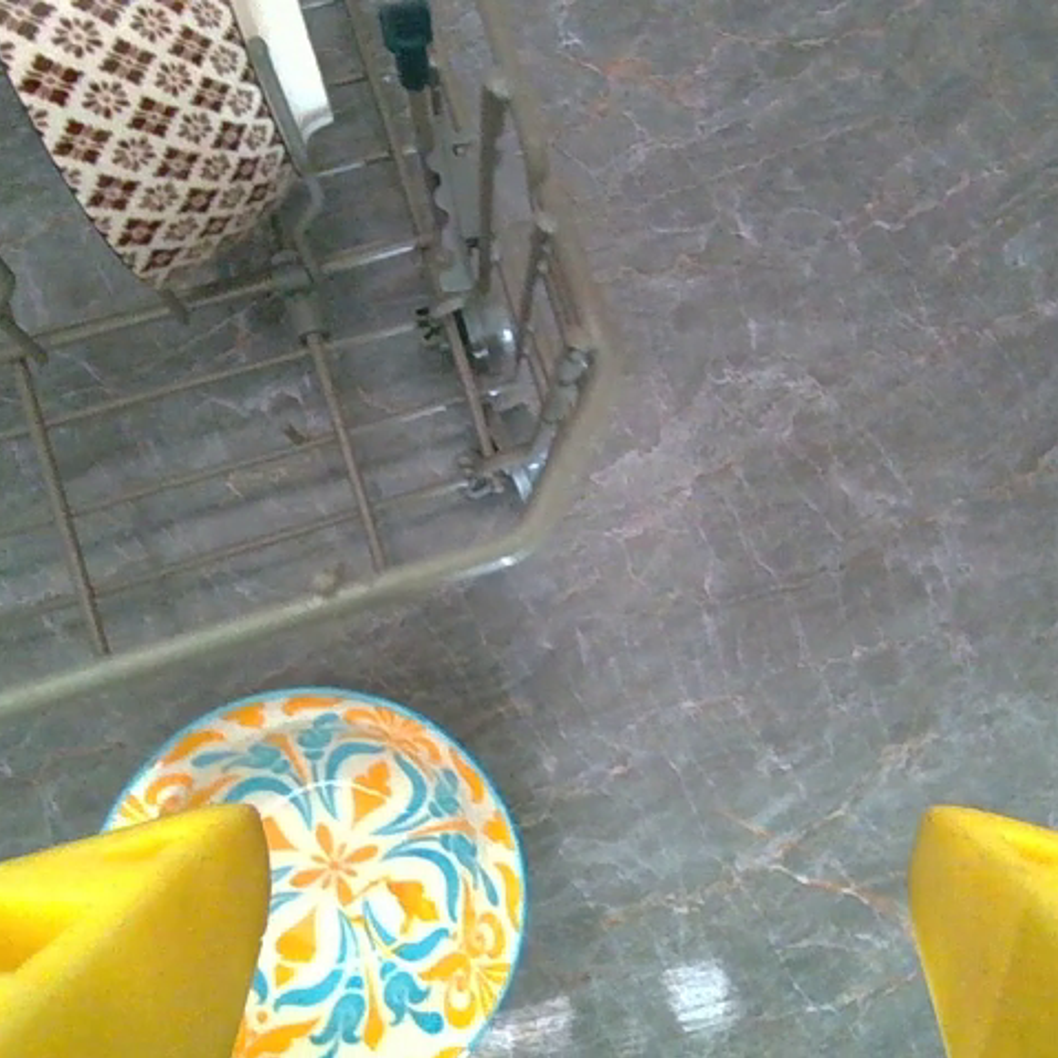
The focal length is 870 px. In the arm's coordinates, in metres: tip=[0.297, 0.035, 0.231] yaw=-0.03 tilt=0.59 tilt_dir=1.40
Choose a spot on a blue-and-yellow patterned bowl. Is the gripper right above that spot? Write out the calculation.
Blue-and-yellow patterned bowl: pixel (392, 944)
Where the gripper would land: (534, 699)
Offset right in the picture: about -0.047 m
Offset up in the picture: about -0.078 m
Picture right, in the arm's axes = (cos(yaw), sin(yaw)) = (cos(-0.03), sin(-0.03)) = (1.000, -0.030)
Picture up, in the arm's axes = (-sin(yaw), cos(yaw)) = (0.030, 1.000)
Move = offset right * picture right + offset up * picture up = -0.047 * (1.000, -0.030) + (-0.078) * (0.030, 1.000) = (-0.049, -0.077) m
Goal = tip + move = (0.297, 0.035) + (-0.049, -0.077) = (0.248, -0.042) m
Length of the move = sqrt((-0.049)^2 + (-0.077)^2) = 0.091 m
Lined up (within 0.02 m)? 0.091 >= 0.02, so no
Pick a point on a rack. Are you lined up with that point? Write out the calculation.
Rack: pixel (471, 347)
Where the gripper would land: (534, 699)
Offset right in the picture: about -0.023 m
Offset up in the picture: about 0.119 m
Picture right, in the arm's axes = (cos(yaw), sin(yaw)) = (cos(-0.03), sin(-0.03)) = (1.000, -0.030)
Picture up, in the arm's axes = (-sin(yaw), cos(yaw)) = (0.030, 1.000)
Move = offset right * picture right + offset up * picture up = -0.023 * (1.000, -0.030) + 0.119 * (0.030, 1.000) = (-0.019, 0.120) m
Goal = tip + move = (0.297, 0.035) + (-0.019, 0.120) = (0.278, 0.155) m
Length of the move = sqrt((-0.019)^2 + 0.120^2) = 0.121 m
Lined up (within 0.02 m)? 0.121 >= 0.02, so no
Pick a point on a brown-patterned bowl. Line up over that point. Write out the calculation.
Brown-patterned bowl: pixel (142, 93)
Where the gripper would land: (534, 699)
Offset right in the picture: about -0.092 m
Offset up in the picture: about 0.143 m
Picture right, in the arm's axes = (cos(yaw), sin(yaw)) = (cos(-0.03), sin(-0.03)) = (1.000, -0.030)
Picture up, in the arm's axes = (-sin(yaw), cos(yaw)) = (0.030, 1.000)
Move = offset right * picture right + offset up * picture up = -0.092 * (1.000, -0.030) + 0.143 * (0.030, 1.000) = (-0.088, 0.146) m
Goal = tip + move = (0.297, 0.035) + (-0.088, 0.146) = (0.209, 0.181) m
Length of the move = sqrt((-0.088)^2 + 0.146^2) = 0.170 m
Lined up already (within 0.02 m)? 0.170 >= 0.02, so no
